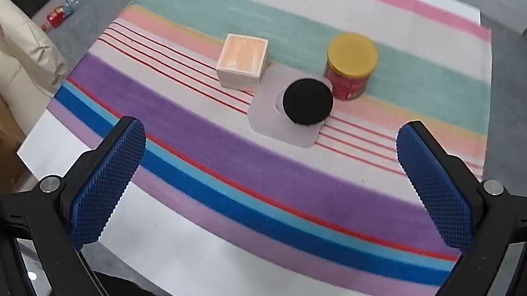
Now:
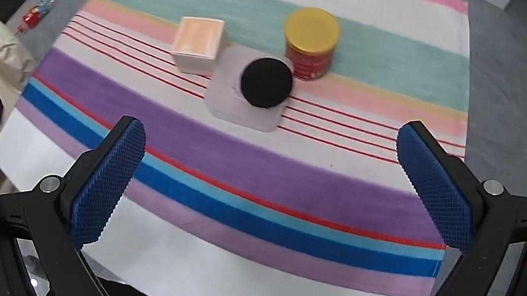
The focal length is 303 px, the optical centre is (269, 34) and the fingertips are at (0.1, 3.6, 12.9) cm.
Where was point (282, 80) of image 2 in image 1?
[321, 100]
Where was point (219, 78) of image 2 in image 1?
[261, 95]
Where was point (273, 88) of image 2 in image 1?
[312, 106]
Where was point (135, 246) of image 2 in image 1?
[171, 251]
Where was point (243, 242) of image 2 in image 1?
[274, 249]
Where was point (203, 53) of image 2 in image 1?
[248, 70]
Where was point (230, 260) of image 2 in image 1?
[259, 265]
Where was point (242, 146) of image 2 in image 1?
[279, 159]
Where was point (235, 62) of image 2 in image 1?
[278, 80]
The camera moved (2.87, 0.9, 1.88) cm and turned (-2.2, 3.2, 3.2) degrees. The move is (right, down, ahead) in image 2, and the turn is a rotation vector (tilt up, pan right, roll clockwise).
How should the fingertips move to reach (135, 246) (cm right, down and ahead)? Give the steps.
Same point in image 1: (171, 251)
Lens distortion: too large to triangulate
Depth by eye ~ 22.4 cm
Right of the camera ~ -13.3 cm
Down from the camera ~ 21.1 cm
From the fingertips = (right, down, depth) - fingertips = (-13.3, 21.1, 22.4) - (0.1, 3.6, 12.9) = (-13.4, 17.5, 9.5) cm
If I closed now, would that point be between the fingertips? no
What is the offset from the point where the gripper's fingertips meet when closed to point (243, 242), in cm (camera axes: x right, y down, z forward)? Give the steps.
Same point in image 1: (274, 249)
Lens distortion: too large to triangulate
Depth by eye ~ 23.2 cm
Right of the camera ~ -2.4 cm
Down from the camera ~ 19.4 cm
From the fingertips = (right, down, depth) - fingertips = (-2.4, 19.4, 23.2) - (0.1, 3.6, 12.9) = (-2.5, 15.8, 10.3) cm
If I closed now, would that point be between the fingertips? no
